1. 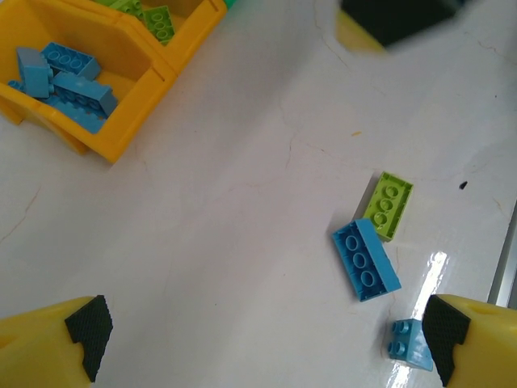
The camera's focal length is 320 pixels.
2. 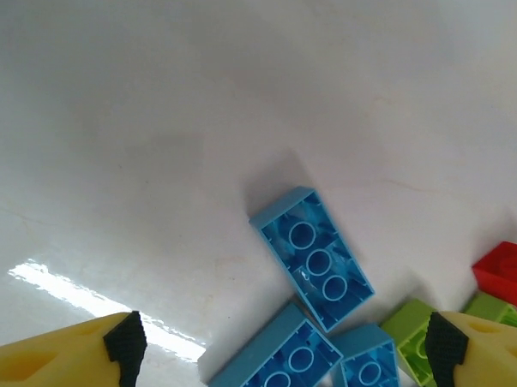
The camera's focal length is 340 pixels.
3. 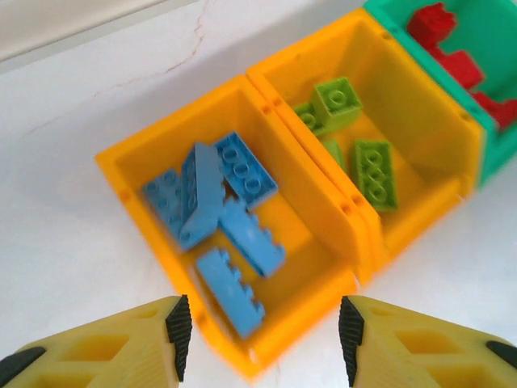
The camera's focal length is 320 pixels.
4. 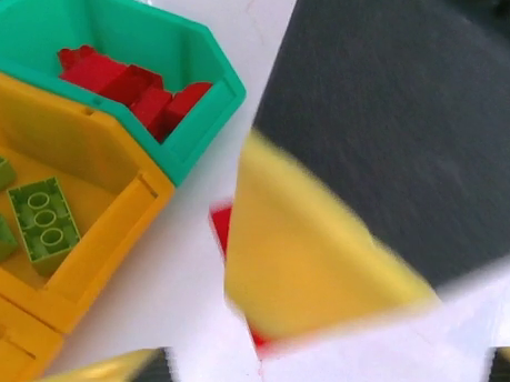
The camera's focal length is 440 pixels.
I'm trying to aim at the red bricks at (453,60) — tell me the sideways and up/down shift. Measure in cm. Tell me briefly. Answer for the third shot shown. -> Correction is 16.9 cm to the right and 5.8 cm up.
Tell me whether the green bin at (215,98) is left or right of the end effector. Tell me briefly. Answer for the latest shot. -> Left, as far as I can tell.
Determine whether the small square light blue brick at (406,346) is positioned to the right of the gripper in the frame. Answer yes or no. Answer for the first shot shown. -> yes
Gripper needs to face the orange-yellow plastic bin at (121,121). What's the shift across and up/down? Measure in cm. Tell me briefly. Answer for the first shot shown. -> Slide 13.7 cm to the left and 0.2 cm up.
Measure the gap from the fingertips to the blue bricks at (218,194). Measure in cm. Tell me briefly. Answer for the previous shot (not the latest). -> 14.4 cm in a straight line.
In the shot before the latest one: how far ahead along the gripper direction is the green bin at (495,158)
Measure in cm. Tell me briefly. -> Around 19.0 cm to go.
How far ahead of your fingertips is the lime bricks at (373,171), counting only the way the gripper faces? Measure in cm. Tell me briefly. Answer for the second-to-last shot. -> That'd be 19.1 cm.
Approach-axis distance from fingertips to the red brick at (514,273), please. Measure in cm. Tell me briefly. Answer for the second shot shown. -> 8.7 cm from the fingertips.
